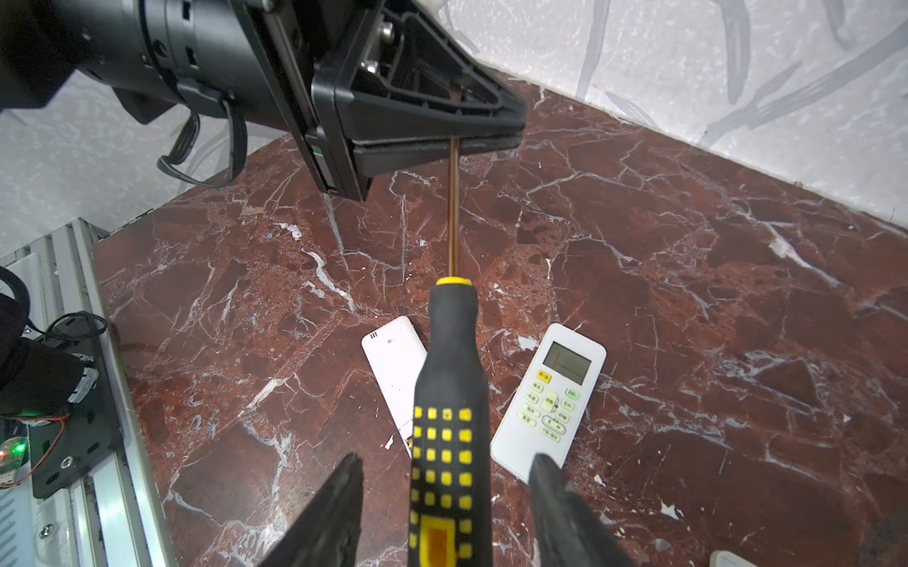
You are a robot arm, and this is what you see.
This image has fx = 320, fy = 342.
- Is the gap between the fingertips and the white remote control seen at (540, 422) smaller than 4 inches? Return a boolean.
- false
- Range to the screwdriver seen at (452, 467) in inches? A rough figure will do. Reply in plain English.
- Approximately 4 inches.
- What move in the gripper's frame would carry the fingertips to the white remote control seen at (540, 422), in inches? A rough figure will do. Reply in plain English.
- Shift 3 inches right, 5 inches down and 5 inches forward.
